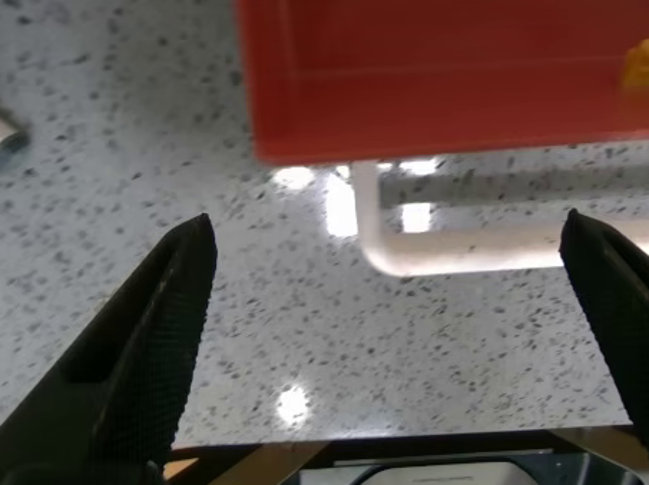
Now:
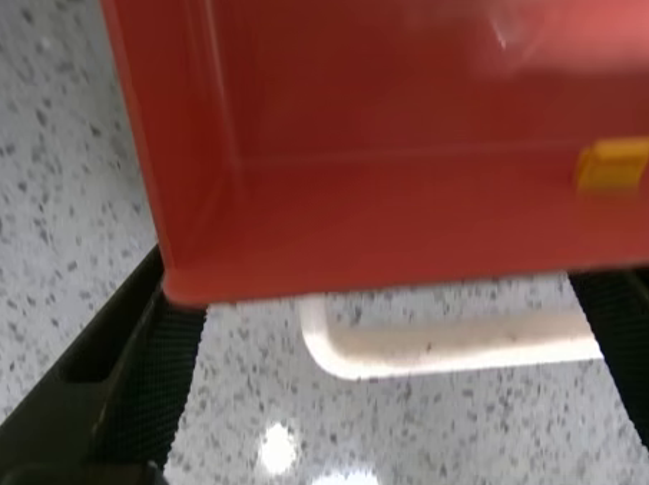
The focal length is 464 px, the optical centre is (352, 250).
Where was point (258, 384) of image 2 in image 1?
[304, 295]
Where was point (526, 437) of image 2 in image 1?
[552, 355]
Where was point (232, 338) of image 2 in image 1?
[281, 250]
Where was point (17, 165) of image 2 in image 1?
[89, 74]
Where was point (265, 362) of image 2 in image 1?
[311, 274]
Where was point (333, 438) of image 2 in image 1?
[370, 351]
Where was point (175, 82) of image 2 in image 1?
out of view
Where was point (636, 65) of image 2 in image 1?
out of view
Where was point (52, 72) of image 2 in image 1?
out of view
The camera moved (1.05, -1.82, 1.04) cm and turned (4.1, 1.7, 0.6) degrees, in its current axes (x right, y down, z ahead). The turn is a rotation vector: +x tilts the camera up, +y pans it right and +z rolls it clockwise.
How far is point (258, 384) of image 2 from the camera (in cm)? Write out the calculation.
In image 1: (304, 295)
Lens distortion: small
Without the rotation = (304, 295) rotated by (-4.1, -1.7, -0.6) degrees = (290, 330)
Shift in y = 330 − 384 = -54 px
Pixels from centre = 330 − 250 = 80 px
Depth = (focal length × move down − pixels from centre × move ahead) ÷ shift = (464 × (-1.82) − 80 × 1.04) ÷ (-54) = (-844.48 − 83.2) ÷ (-54) = -927.68 ÷ (-54) = 17.2 cm
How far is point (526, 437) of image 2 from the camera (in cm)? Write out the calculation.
In image 1: (552, 355)
Lens distortion: small
Without the rotation = (552, 355) rotated by (-4.1, -1.7, -0.6) degrees = (541, 387)
Shift in y = 387 − 437 = -50 px
Pixels from centre = 387 − 250 = 137 px
Depth = (focal length × move down − pixels from centre × move ahead) ÷ shift = (464 × (-1.82) − 137 × 1.04) ÷ (-50) = (-844.48 − 142.48) ÷ (-50) = -986.96 ÷ (-50) = 19.7 cm
